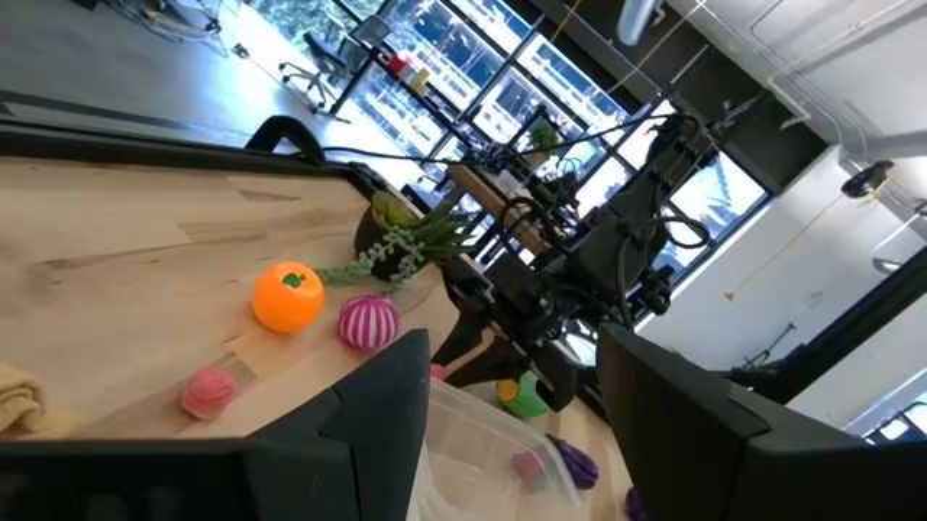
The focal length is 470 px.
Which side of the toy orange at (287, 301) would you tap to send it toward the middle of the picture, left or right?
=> left
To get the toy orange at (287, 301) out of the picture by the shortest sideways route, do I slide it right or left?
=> left
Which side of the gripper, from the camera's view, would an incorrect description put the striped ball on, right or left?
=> right
